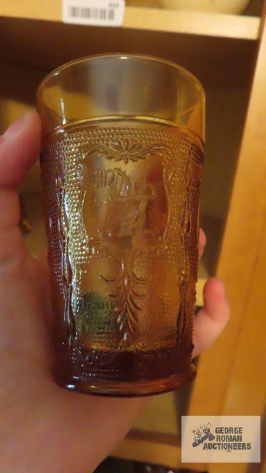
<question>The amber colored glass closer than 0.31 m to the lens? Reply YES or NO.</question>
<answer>YES</answer>
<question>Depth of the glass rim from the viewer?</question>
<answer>~0.186 m</answer>
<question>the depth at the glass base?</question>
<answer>~0.183 m</answer>
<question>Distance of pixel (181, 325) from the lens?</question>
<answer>~0.196 m</answer>
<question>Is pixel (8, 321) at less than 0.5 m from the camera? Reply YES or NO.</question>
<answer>YES</answer>
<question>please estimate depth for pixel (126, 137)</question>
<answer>~0.183 m</answer>
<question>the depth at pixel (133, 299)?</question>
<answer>~0.185 m</answer>
